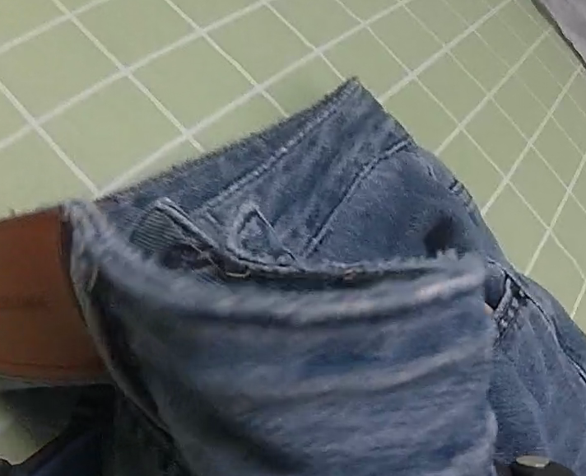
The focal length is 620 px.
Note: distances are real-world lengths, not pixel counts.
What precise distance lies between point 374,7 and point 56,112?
8.37 inches

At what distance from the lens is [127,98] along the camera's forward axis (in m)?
0.26

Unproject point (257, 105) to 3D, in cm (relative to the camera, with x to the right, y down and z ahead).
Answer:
(-1.7, -6.3, 28.9)

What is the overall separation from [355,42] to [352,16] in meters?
0.02

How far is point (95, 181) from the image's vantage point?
237 mm

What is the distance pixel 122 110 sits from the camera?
0.26 metres

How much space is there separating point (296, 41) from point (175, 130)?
0.317 ft

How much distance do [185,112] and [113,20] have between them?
0.202ft

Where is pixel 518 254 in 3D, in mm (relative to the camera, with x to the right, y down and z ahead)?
(127, 8, 329)

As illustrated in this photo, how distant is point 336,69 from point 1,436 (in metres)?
0.24

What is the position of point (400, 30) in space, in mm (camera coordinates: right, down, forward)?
(67, -129, 364)

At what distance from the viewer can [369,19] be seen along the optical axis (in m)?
0.35

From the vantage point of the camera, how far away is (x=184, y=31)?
289mm

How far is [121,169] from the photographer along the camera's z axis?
24.4 centimetres

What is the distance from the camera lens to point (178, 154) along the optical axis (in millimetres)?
259

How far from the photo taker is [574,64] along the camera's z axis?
0.46 metres

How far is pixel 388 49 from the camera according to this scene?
0.35 m

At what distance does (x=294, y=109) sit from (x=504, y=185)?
137 mm
